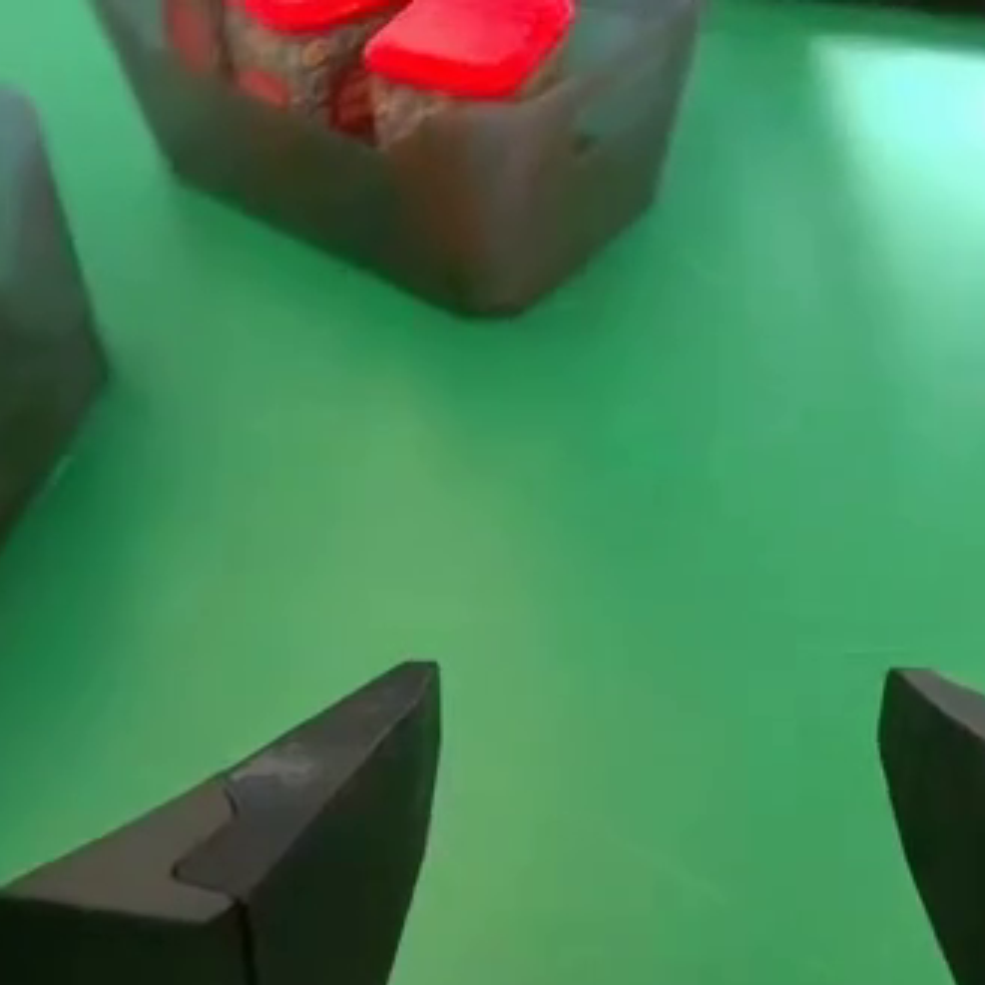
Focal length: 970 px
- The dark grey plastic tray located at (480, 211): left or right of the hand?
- left
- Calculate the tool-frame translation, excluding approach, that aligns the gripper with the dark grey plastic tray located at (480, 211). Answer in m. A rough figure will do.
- left by 0.04 m and up by 0.05 m
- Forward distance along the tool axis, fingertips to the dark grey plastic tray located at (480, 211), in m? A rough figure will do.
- 0.22 m
